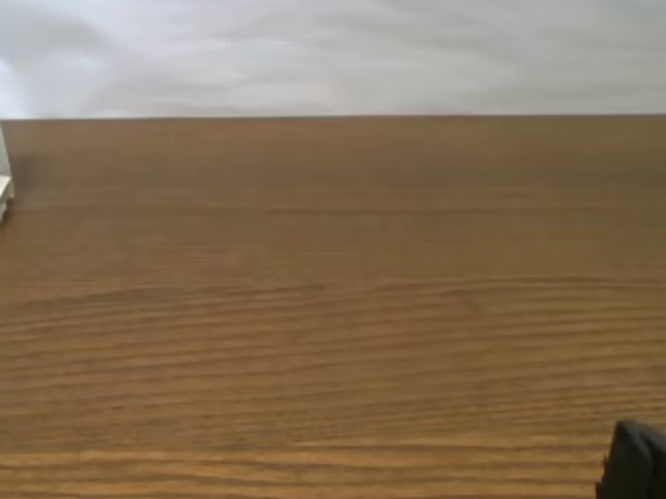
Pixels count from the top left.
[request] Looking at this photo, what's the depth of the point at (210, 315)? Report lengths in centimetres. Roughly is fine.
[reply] About 38 cm
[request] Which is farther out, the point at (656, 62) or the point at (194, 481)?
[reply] The point at (656, 62)
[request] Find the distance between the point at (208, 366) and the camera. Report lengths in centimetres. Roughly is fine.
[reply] About 35 cm
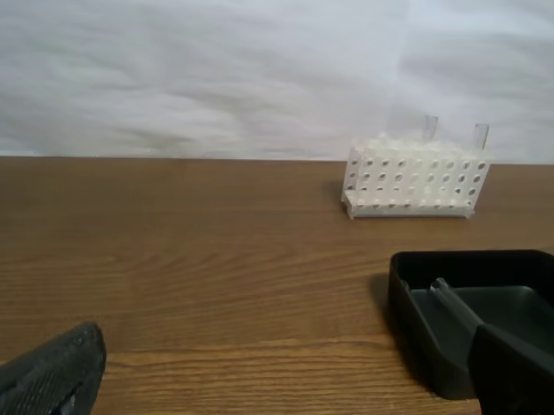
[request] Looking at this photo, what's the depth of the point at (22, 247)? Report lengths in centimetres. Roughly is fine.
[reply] About 40 cm
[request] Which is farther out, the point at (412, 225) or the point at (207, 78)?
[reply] The point at (207, 78)
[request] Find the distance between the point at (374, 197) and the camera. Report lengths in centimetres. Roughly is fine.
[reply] About 48 cm
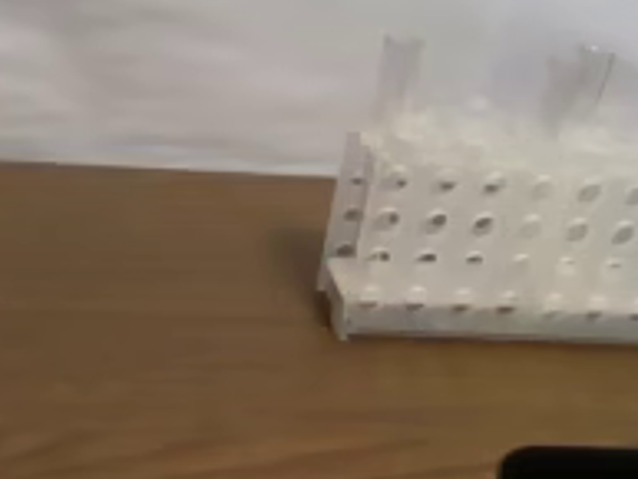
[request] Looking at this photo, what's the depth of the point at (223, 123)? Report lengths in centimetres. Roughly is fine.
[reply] About 64 cm
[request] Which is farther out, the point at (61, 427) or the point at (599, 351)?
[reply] The point at (599, 351)
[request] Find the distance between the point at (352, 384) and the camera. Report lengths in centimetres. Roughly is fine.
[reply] About 47 cm
